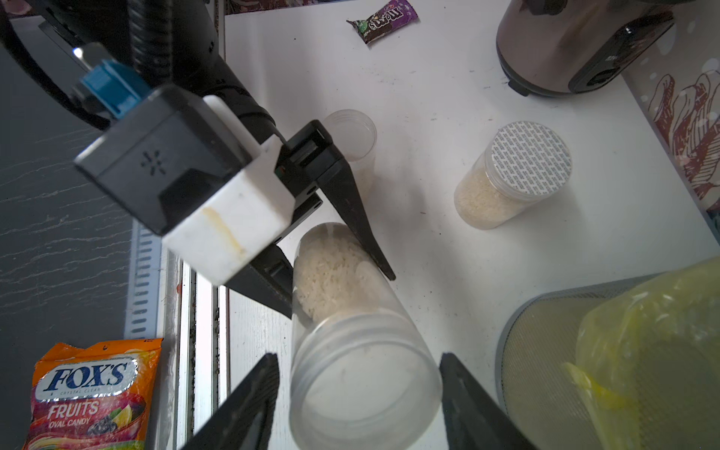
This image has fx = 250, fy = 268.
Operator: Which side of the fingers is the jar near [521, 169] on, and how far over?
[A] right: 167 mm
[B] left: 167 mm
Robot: [A]
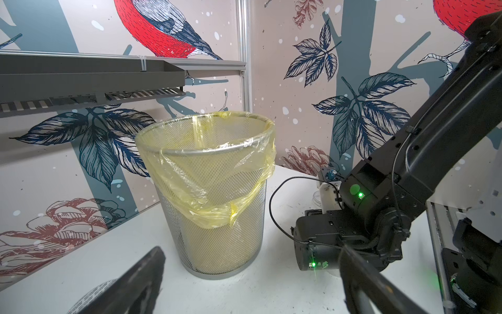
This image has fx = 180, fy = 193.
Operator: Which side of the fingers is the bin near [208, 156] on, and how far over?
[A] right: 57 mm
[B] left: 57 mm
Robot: [B]
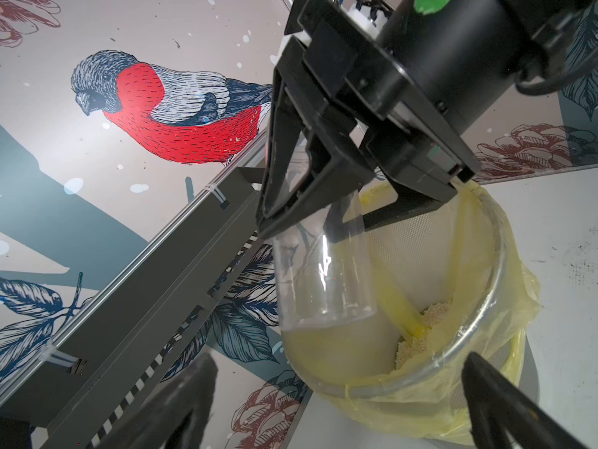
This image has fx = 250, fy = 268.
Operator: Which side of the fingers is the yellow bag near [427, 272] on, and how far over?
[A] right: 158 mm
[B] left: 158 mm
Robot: [A]
